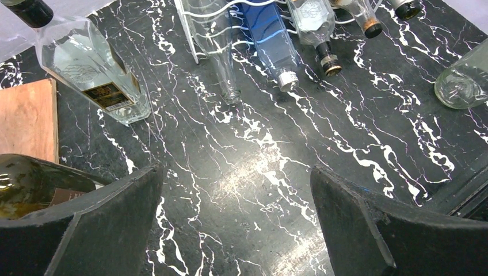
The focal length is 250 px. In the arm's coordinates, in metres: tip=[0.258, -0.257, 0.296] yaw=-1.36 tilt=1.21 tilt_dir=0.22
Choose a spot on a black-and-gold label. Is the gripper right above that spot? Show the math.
Black-and-gold label: at (107, 95)
Spot straight below the gripper: (241, 206)
Error right in the image ≈ -0.194 m
Error up in the image ≈ 0.148 m
Image right, in the arm's axes = (cos(yaw), sin(yaw)) = (cos(-1.36), sin(-1.36)) = (0.209, -0.978)
Image up, in the arm's axes = (-sin(yaw), cos(yaw)) = (0.978, 0.209)
Move = error right · image right + error up · image up = -0.194 · (0.209, -0.978) + 0.148 · (0.978, 0.209) = (0.104, 0.221) m
Target = tip + move = (0.258, -0.257) + (0.104, 0.221) = (0.362, -0.036) m
Distance to move = √(0.104² + 0.221²) = 0.244 m
Lined up (within 0.02 m)? 0.244 ≥ 0.02, so no
